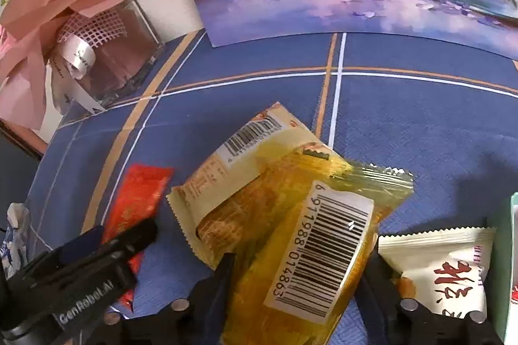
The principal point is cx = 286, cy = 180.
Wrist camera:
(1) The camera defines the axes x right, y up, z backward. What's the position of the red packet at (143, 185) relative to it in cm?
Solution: [-12.5, 0.7, -17.8]
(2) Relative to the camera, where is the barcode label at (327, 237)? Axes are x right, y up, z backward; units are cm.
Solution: [1.4, -1.6, -8.9]
